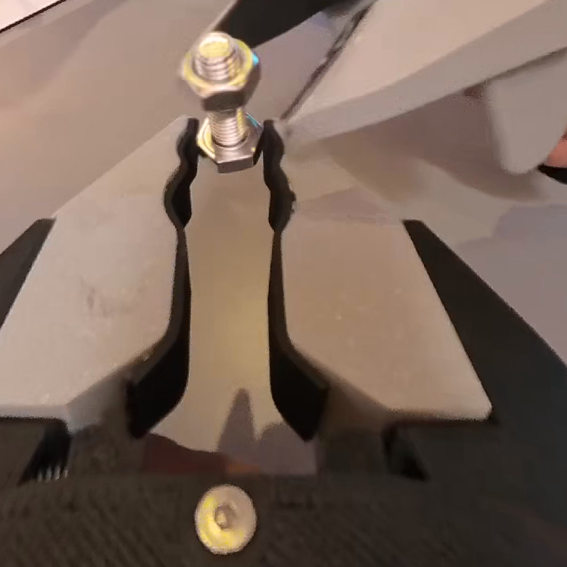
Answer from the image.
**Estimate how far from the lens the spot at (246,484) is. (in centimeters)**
I'd estimate 5.9 cm.

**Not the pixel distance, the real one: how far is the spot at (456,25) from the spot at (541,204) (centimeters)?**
About 18.7 cm.

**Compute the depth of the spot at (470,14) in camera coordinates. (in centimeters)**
Roughly 8.0 cm.

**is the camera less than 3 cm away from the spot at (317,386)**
No.

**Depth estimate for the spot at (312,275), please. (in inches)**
Maybe 3.4 in.

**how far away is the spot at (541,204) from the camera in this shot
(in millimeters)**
The camera is 244 mm from the spot at (541,204).

